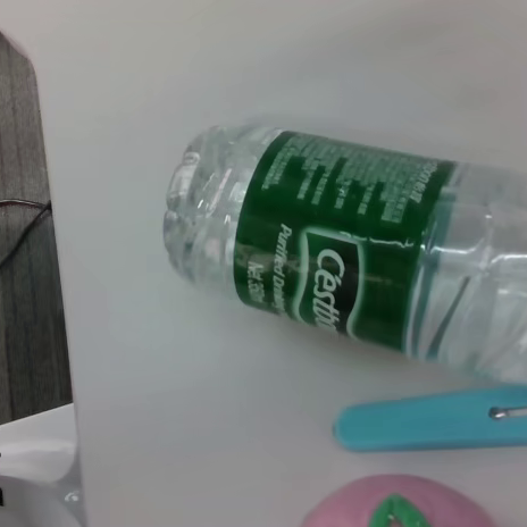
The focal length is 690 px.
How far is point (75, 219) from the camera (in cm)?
28.7
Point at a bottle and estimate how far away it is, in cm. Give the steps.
Position in the image: (478, 269)
Edges: (382, 345), (416, 156)
Size in the image = √((416 - 382)² + (345 - 156)²) = 192 px
Physical size ≈ 5.6 cm
Distance = focal length · physical size / size in the image = 690 · 5.6 / 192 = 20.1 cm
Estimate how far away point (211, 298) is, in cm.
25.8
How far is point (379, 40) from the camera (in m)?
0.280
